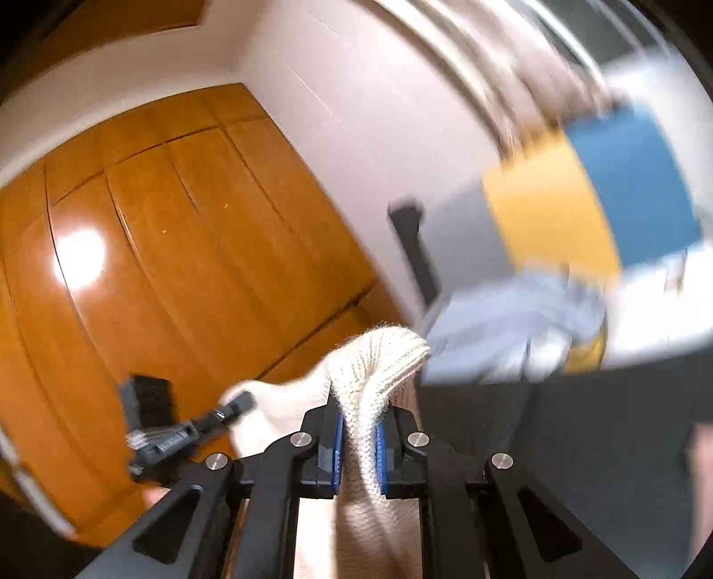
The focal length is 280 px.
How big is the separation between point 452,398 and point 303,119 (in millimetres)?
1692

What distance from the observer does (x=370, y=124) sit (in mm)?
1179

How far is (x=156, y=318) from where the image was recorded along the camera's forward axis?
0.961 m

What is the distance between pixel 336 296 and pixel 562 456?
1.399 meters

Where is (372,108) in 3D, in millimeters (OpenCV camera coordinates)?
(81, -1037, 1119)

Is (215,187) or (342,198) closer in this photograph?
(215,187)

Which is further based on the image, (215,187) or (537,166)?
(215,187)

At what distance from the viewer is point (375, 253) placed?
168.4cm

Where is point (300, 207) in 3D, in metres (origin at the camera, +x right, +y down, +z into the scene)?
(-0.334, -0.622, 1.534)

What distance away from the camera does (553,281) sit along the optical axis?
0.712 m

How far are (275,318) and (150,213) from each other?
84.8cm

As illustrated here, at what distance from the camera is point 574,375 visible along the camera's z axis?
1.202 ft

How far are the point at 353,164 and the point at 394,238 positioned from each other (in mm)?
491

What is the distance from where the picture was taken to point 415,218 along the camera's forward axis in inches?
47.39

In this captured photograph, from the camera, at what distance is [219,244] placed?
119.8 cm

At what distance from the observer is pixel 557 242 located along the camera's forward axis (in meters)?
0.721

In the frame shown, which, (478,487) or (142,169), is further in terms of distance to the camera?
(142,169)
